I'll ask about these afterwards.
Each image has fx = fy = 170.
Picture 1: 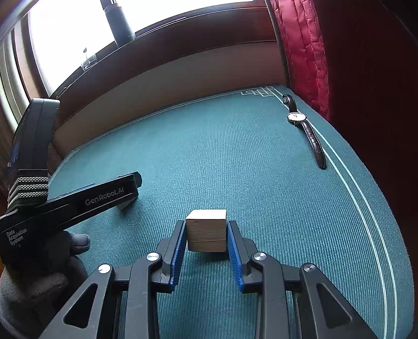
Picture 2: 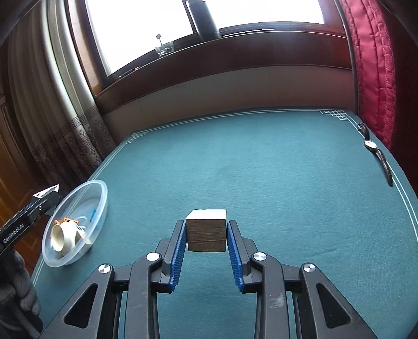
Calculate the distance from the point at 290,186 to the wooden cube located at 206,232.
The point at 290,186 and the wooden cube located at 206,232 are 15.1 cm apart.
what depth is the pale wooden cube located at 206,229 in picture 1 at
As far as I can tell, the pale wooden cube located at 206,229 in picture 1 is 11.3 cm from the camera.
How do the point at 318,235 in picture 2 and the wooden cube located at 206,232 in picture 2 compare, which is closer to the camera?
Of the wooden cube located at 206,232 in picture 2 and the point at 318,235 in picture 2, the one nearer the lens is the wooden cube located at 206,232 in picture 2.
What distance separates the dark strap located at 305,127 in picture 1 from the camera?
The picture puts the dark strap located at 305,127 in picture 1 at a depth of 18.0 cm.
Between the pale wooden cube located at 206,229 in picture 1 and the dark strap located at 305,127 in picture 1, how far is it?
From the dark strap located at 305,127 in picture 1 to the pale wooden cube located at 206,229 in picture 1 it is 17.0 cm.
